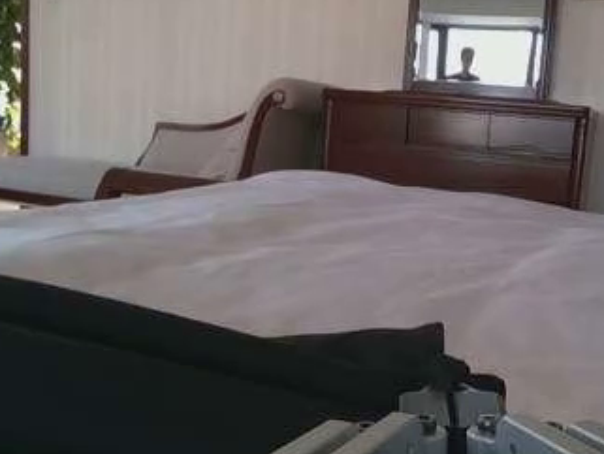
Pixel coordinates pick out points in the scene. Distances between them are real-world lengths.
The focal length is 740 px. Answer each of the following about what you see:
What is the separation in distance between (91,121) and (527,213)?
3657mm

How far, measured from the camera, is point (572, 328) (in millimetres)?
549

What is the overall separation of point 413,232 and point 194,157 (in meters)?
3.155

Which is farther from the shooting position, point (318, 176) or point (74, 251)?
point (318, 176)

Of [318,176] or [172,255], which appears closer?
[172,255]

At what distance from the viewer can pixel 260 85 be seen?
3981 mm

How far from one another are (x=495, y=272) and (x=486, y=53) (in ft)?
9.528

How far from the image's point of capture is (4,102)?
5.207 m

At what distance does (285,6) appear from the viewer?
3.873 m

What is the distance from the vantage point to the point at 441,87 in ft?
11.544

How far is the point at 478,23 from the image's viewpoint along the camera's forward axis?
3.407m

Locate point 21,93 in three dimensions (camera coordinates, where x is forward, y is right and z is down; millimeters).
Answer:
(4659, -1641, -794)

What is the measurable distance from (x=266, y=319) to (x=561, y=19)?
3.144 metres

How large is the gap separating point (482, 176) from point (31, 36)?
9.691ft

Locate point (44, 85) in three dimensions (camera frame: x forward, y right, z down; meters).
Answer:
(4.606, -1.496, -0.832)

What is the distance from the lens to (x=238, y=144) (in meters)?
3.338

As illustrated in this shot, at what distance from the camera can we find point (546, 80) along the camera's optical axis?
3.296m

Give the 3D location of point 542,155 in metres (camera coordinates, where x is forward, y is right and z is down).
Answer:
(2.914, 0.983, -0.294)

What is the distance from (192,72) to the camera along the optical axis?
163.61 inches

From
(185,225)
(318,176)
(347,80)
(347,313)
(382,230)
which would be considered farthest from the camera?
(347,80)

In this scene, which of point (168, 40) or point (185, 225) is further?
point (168, 40)

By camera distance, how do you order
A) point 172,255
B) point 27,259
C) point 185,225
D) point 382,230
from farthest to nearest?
point 382,230, point 185,225, point 172,255, point 27,259

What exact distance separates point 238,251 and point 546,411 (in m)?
0.417
